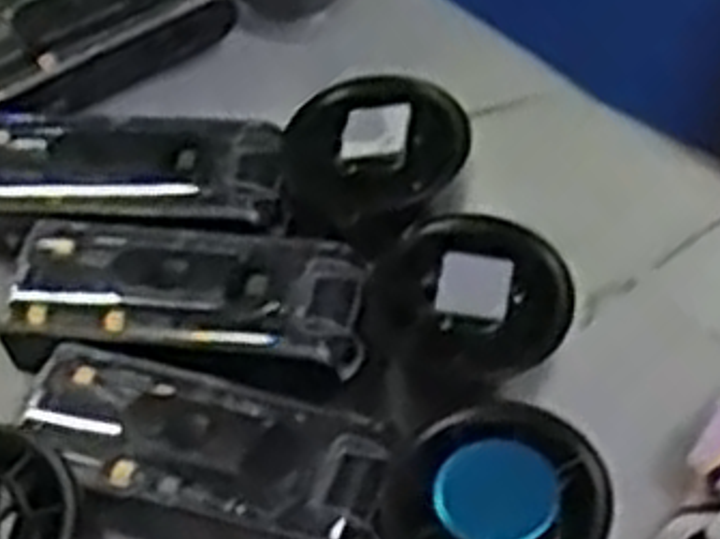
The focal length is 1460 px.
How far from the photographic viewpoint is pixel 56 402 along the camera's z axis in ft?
1.45

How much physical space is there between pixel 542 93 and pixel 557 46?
946 mm

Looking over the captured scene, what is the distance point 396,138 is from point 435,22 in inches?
5.46

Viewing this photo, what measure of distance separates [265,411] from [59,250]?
0.319 feet

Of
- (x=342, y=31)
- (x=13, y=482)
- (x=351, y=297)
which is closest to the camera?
(x=13, y=482)

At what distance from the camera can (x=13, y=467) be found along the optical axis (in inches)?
15.15

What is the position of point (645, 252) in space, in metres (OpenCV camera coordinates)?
(0.100, -0.006, 0.505)

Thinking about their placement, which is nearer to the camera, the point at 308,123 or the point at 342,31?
the point at 308,123

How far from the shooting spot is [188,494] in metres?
0.40

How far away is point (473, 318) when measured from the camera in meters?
0.41

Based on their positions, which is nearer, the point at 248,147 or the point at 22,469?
the point at 22,469

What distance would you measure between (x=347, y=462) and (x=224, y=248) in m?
0.08

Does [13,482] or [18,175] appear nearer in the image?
[13,482]

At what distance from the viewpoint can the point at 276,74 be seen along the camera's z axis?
0.57 metres

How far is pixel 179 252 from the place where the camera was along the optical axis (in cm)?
45.1

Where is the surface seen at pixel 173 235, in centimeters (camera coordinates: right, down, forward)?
(-5.8, -1.1, 46.0)

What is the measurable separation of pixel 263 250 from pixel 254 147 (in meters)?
0.05

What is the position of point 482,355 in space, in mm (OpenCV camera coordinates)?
(35, 24, 412)

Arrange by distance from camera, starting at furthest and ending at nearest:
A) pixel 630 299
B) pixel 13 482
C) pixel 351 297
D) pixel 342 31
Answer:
pixel 342 31
pixel 630 299
pixel 351 297
pixel 13 482

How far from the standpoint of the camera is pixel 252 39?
56.4 cm

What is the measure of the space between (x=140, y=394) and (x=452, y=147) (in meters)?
0.12

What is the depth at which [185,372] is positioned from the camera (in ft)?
1.43

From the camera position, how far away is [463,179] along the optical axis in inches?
17.89
